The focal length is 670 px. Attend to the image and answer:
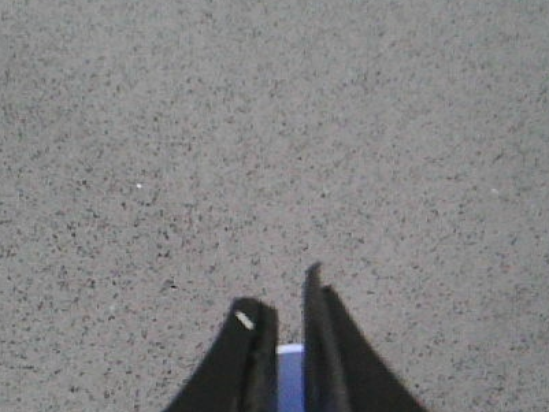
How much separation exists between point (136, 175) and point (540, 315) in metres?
0.254

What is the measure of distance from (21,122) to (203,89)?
0.412 ft

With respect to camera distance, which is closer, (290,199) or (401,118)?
(290,199)

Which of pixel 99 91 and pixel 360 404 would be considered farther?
pixel 99 91

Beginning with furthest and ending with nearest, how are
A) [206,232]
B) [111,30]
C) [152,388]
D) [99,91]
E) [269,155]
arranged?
[111,30] > [99,91] > [269,155] > [206,232] > [152,388]

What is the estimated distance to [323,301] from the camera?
110 mm

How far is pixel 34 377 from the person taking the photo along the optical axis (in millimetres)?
363

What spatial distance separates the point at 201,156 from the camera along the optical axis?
1.444 ft

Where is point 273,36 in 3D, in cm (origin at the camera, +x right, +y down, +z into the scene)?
(-0.1, -12.8, 50.2)

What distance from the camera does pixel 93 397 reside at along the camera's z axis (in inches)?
14.03

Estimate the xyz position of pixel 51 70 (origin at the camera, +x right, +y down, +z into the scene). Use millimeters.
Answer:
(-162, -98, 485)

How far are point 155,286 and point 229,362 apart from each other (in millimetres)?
306

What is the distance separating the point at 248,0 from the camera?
20.66 inches

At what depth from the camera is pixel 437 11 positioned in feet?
1.685

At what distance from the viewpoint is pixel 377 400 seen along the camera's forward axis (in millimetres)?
82

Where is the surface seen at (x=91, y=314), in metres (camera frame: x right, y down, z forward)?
(-0.102, 0.060, 0.382)

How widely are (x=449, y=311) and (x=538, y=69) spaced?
0.680 feet

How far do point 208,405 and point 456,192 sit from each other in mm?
363

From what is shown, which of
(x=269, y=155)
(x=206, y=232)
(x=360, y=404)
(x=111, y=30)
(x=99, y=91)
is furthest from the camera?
(x=111, y=30)

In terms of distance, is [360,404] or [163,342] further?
[163,342]

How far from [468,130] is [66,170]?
266 millimetres

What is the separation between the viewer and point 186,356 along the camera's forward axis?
36.7cm

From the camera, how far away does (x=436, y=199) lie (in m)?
0.420
